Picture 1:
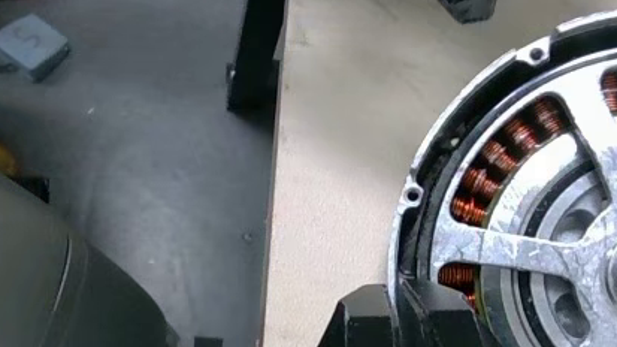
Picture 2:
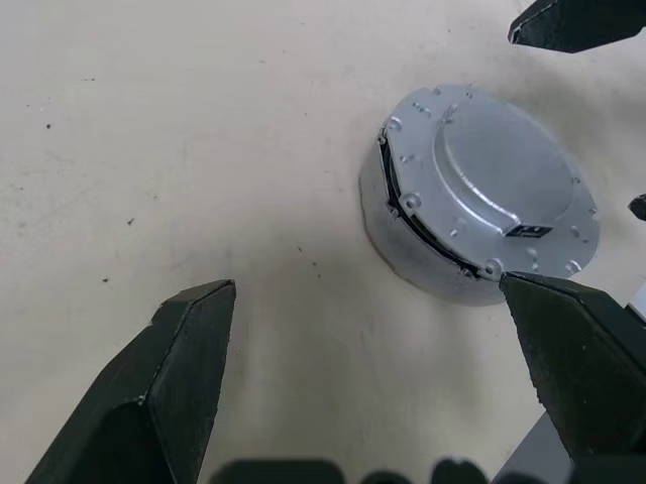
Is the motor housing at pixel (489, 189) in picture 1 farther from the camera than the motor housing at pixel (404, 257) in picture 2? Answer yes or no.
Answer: no
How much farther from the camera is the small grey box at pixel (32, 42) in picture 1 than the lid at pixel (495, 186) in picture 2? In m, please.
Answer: 0.678m
